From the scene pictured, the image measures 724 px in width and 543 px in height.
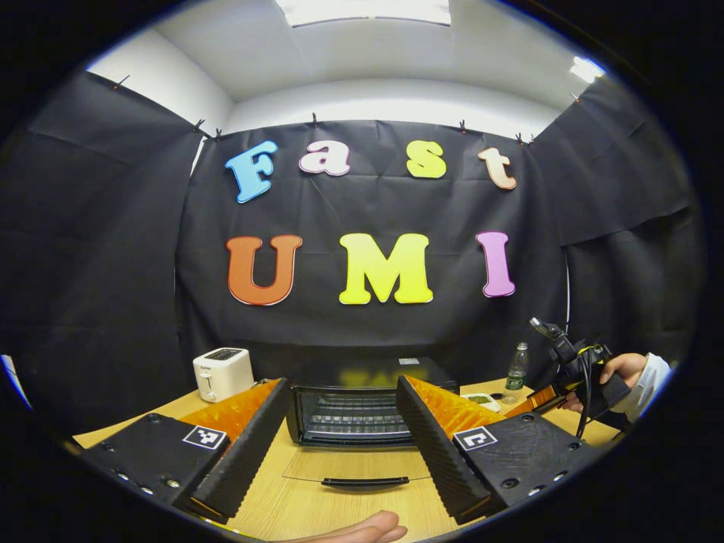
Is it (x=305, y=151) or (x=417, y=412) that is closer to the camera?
(x=417, y=412)

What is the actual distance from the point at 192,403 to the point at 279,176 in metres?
0.988

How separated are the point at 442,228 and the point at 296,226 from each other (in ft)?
1.802

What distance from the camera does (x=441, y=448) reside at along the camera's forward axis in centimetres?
6.2

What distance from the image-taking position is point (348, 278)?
812 mm

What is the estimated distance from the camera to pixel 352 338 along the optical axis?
0.761 m

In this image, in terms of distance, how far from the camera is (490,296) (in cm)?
78.8

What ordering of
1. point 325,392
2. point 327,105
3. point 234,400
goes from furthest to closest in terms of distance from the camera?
point 327,105, point 325,392, point 234,400

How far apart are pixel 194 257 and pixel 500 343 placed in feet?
4.020

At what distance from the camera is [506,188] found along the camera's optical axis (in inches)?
34.80

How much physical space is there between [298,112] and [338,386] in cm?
146.1

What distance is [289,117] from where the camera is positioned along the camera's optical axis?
1044 millimetres

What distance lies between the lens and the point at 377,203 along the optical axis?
0.880 m

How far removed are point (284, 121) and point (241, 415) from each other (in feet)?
4.711

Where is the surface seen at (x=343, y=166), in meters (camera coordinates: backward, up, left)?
(-0.912, 0.497, 0.071)

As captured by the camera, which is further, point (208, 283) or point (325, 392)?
point (208, 283)

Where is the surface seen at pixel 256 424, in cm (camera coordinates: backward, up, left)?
(-7.6, -7.5, 4.4)

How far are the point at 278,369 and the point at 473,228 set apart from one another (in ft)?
3.076

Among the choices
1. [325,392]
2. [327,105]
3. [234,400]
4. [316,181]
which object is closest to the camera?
[234,400]

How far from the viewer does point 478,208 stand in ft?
2.849

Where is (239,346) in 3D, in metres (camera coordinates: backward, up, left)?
(-0.752, -0.309, 0.441)

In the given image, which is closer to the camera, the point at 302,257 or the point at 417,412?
the point at 417,412

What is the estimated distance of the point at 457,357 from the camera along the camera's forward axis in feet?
2.478
